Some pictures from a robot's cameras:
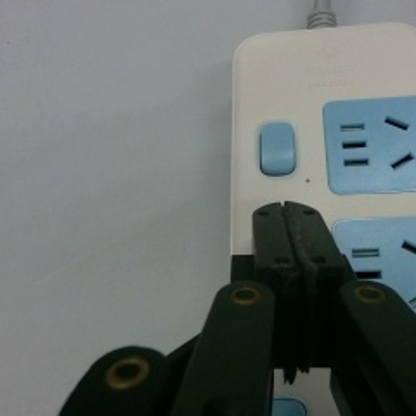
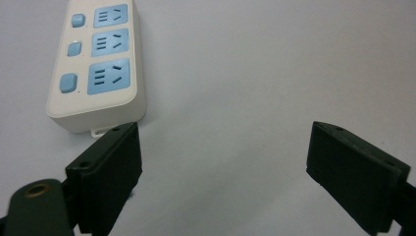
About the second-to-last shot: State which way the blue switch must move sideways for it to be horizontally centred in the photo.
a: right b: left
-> b
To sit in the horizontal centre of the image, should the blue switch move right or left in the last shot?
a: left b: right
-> b
